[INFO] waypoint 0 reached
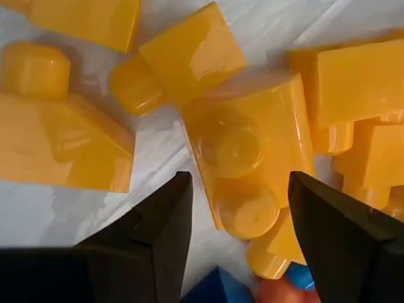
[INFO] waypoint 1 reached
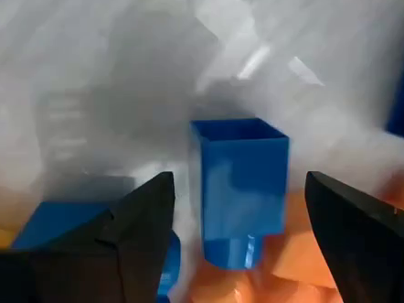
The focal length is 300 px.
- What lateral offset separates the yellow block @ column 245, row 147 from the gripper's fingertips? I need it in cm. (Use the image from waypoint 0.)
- Right by 0.3 cm
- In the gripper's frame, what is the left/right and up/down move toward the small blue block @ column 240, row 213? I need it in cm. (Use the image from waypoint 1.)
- Right by 0.1 cm / down by 0.9 cm
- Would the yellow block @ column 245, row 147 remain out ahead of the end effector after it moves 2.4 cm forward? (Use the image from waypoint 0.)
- No
